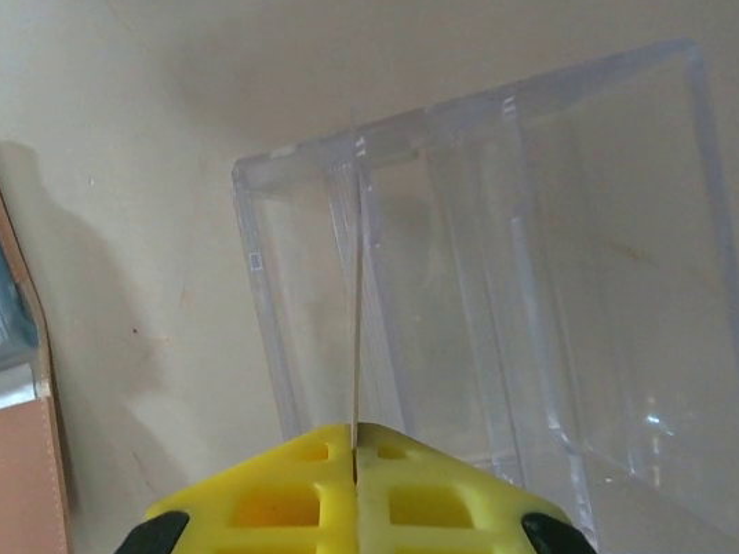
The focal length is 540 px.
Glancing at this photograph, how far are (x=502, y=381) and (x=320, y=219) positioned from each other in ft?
0.251

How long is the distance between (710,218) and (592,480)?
0.284 feet

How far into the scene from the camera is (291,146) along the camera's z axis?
17.3cm

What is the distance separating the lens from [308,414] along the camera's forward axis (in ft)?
0.599

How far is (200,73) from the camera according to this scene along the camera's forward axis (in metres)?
0.175

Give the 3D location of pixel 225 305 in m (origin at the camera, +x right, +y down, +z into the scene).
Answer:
(-0.049, 0.010, 0.183)

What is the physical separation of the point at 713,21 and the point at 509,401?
125 millimetres

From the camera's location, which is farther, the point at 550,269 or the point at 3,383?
the point at 3,383

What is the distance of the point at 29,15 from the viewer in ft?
0.596

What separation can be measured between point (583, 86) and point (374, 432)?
0.412 feet

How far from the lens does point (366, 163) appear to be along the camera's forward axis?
0.554 ft

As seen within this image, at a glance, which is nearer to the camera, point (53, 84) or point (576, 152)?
point (576, 152)

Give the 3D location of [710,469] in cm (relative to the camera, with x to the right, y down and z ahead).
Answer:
(10.2, 5.8, 16.7)

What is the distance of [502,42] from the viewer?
0.530 ft

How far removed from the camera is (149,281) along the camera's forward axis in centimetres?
18.6

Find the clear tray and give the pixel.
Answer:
(626, 273)

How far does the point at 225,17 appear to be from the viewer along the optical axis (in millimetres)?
172
